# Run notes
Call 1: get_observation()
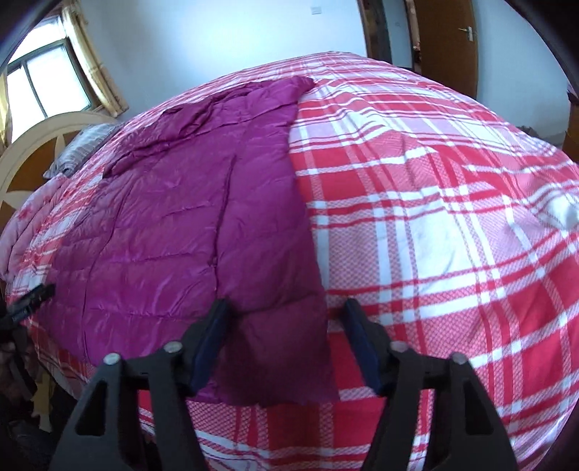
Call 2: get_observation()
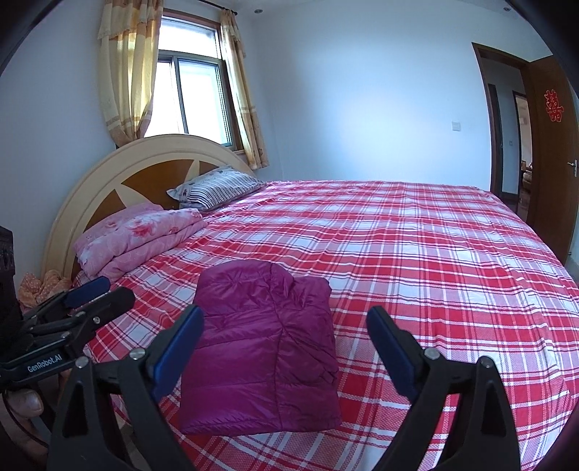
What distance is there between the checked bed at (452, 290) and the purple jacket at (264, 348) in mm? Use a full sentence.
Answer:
Taking depth into account, the checked bed at (452, 290) and the purple jacket at (264, 348) are 392 millimeters apart.
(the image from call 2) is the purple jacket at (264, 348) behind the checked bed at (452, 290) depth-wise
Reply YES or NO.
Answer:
NO
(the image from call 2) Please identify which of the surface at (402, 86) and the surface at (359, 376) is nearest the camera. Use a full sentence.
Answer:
Looking at the surface at (402, 86) and the surface at (359, 376), the camera sits closer to the surface at (359, 376).
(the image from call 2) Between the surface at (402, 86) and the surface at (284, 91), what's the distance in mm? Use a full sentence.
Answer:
As the crow flies, the surface at (402, 86) to the surface at (284, 91) is 1271 millimeters.
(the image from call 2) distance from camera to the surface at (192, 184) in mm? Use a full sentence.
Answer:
Along the camera's viewing axis, the surface at (192, 184) is 1262 millimeters out.
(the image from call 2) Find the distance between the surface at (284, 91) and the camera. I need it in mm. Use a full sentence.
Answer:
The picture puts the surface at (284, 91) at a depth of 2030 millimeters.
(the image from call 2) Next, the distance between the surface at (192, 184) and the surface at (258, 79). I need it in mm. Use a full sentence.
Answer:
The real-world distance between the surface at (192, 184) and the surface at (258, 79) is approximately 1685 millimeters.
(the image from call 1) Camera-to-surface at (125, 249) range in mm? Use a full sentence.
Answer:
The surface at (125, 249) sits 169 millimeters from the camera.
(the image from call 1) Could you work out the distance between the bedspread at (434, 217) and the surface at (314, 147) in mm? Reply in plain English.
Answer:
Straight-line distance, the bedspread at (434, 217) to the surface at (314, 147): 129 millimeters.
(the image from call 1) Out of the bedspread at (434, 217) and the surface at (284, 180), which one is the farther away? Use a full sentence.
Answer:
Of the bedspread at (434, 217) and the surface at (284, 180), the one farther from the camera is the surface at (284, 180).
